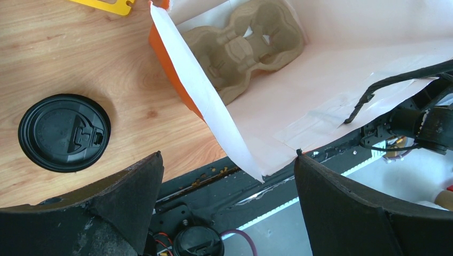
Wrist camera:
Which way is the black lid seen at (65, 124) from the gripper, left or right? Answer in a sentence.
To grasp the black lid seen at (65, 124), the jaws have to slide left.
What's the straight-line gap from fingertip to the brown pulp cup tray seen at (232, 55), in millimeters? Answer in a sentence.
From the end effector fingertips to the brown pulp cup tray seen at (232, 55) it is 201 mm.
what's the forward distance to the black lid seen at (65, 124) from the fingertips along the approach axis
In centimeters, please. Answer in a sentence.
In the gripper's forward direction, the gap from the tips to the black lid seen at (65, 124) measures 10.1 cm.
